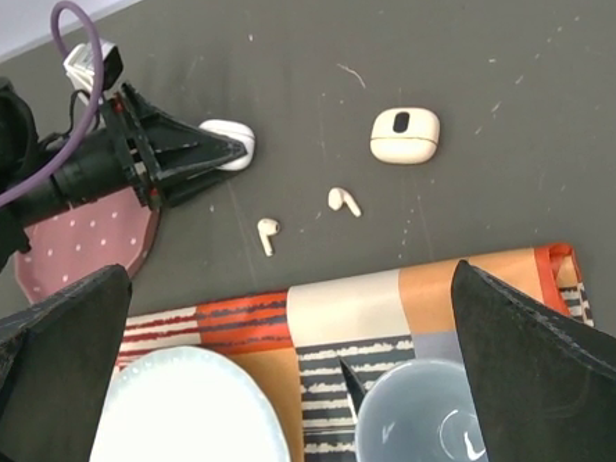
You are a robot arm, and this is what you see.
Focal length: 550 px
How far would I have to move to get from the spot at [53, 443] to the spot at [477, 161] in a straight line? Measure in centimeters.
Answer: 36.7 cm
dist the spot at [150, 201] to the spot at [326, 297]? Measure in centimeters.
Answer: 17.8 cm
Checking: how far is the spot at [50, 199] from the spot at [211, 114]? Measure in centimeters.
Answer: 18.2 cm
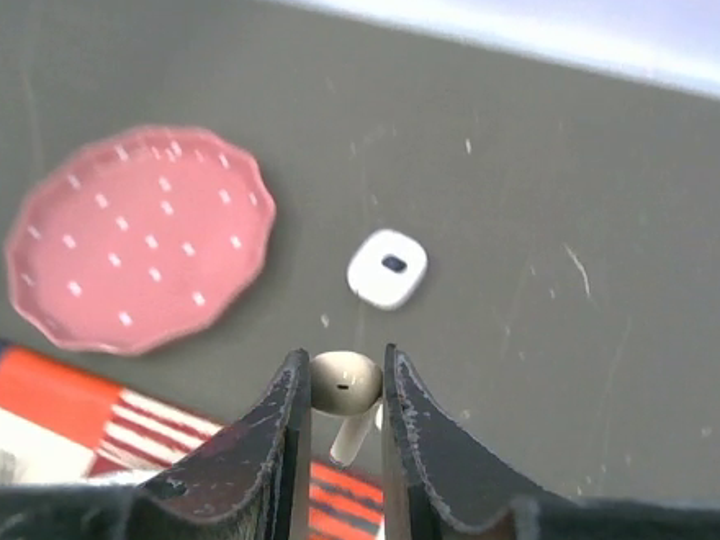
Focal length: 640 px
How far would I have to move to get from the spot at [53, 398] to the spot at [442, 246] in a straight line? Measure in centimeters.
Answer: 28.2 cm
dist the spot at [107, 444] to the spot at [589, 190]? Measure in centimeters.
Answer: 38.0 cm
Checking: how far is the spot at [135, 509] from the spot at [589, 71]? Measure in centimeters.
Answer: 58.4 cm
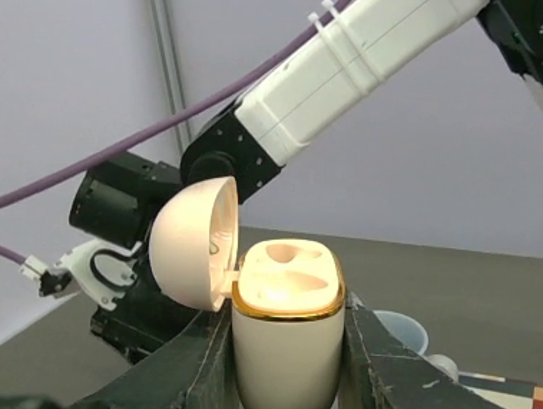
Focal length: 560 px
How far would I have to move to get from the spot at [457, 217] to the spot at [270, 114] in a straight line? Measure in centimeters.
Answer: 55.4 cm
dist the spot at [231, 358] to the spot at [490, 60]? Measure in centimeters.
Answer: 74.4 cm
Checking: how far is the spot at [294, 115] from the spot at [340, 283]? Measure in centimeters.
Answer: 27.9 cm
